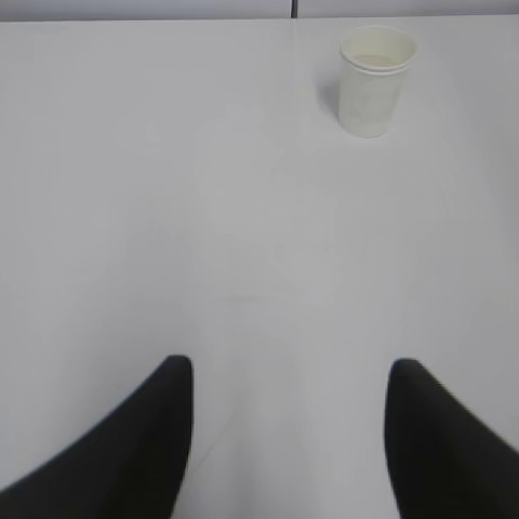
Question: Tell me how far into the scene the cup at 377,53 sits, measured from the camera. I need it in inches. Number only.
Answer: 20.8

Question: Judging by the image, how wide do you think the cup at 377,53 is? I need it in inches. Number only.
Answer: 2.2

